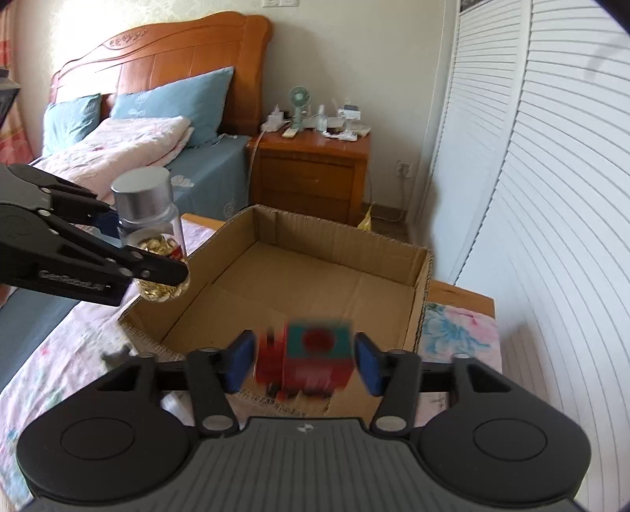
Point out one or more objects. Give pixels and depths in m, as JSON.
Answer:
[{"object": "box", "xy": [315, 275], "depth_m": 0.388}, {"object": "wooden nightstand", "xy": [315, 173], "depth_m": 1.105}]

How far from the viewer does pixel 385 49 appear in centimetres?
101.9

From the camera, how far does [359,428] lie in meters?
0.055

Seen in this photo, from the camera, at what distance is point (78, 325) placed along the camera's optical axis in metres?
0.311

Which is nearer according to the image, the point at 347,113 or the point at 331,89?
the point at 347,113

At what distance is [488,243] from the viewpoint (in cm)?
58.4

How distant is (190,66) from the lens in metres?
1.088

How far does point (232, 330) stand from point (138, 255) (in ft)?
0.583

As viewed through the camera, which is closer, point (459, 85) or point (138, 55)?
point (459, 85)

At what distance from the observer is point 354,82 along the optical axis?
1.158 m

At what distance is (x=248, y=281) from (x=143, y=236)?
0.214 metres

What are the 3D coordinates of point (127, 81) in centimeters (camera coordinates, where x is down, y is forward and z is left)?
(-104.6, 116.2, 98.5)

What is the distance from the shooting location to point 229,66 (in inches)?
41.93

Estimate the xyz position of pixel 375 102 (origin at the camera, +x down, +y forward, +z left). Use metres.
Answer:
(-0.792, 1.205, -0.331)

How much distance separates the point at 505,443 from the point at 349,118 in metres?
1.219

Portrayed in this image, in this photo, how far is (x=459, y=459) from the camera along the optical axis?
0.137ft

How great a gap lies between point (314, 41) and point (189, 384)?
1.462m

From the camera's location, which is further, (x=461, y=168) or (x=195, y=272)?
(x=461, y=168)
